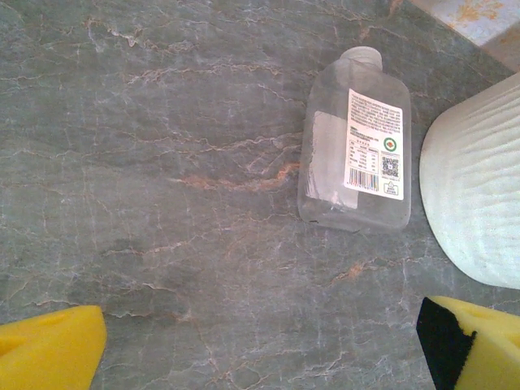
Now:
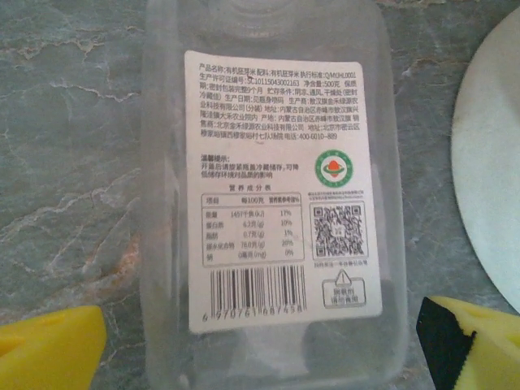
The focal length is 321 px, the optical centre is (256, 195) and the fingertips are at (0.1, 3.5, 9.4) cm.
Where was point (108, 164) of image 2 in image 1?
[278, 127]
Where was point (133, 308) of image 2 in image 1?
[281, 197]
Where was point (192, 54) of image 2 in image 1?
[351, 89]
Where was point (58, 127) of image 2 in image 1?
[259, 104]
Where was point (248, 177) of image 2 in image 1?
[362, 139]
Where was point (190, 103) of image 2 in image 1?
[349, 107]
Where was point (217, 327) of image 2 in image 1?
[350, 187]
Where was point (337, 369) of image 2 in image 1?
[385, 215]
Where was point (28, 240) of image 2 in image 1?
[241, 152]
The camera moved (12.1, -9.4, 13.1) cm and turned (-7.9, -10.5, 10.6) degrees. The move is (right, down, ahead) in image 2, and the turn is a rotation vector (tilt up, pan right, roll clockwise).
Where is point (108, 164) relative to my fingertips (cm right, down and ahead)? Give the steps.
In image 1: (278, 127)
Lens distortion: small
Corrected for the turn = (278, 127) rotated by (7.9, 10.5, -10.6) degrees = (322, 68)
Disparity in x = 322 - 108 = 214 px
Pixels from centre = 322 - 256 = 66 px
Depth = (focal length × move right - pixels from centre × move ahead) / disparity = (321 × 12.1 - 66 × 13.1) / 214 = (3884.1 - 864.6) / 214 = 3019.5 / 214 = 14.1 cm
Right of the camera = (x - centre x) × depth / focal length = (108 - 256) × 14.1 / 321 = -6.5 cm
Down from the camera = (y - centre y) × depth / focal length = (164 - 195) × 14.1 / 321 = -1.4 cm
Offset = (right, down, depth) - fingertips = (-6.5, -1.4, 14.1) - (0.1, 3.5, 9.4) = (-6.6, -4.9, 4.7) cm
Between the fingers? no
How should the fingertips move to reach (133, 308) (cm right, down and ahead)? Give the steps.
In image 1: (281, 197)
Lens distortion: small
Corrected for the turn = (281, 197) rotated by (7.9, 10.5, -10.6) degrees = (338, 142)
Disparity in x = 338 - 133 = 205 px
Pixels from centre = 338 - 256 = 82 px
Depth = (focal length × move right - pixels from centre × move ahead) / disparity = (321 × 12.1 - 82 × 13.1) / 205 = (3884.1 - 1074.2) / 205 = 2809.9 / 205 = 13.7 cm
Right of the camera = (x - centre x) × depth / focal length = (133 - 256) × 13.7 / 321 = -5.2 cm
Down from the camera = (y - centre y) × depth / focal length = (308 - 195) × 13.7 / 321 = 4.8 cm
Offset = (right, down, depth) - fingertips = (-5.2, 4.8, 13.7) - (0.1, 3.5, 9.4) = (-5.3, 1.3, 4.3) cm
Between the fingers? no
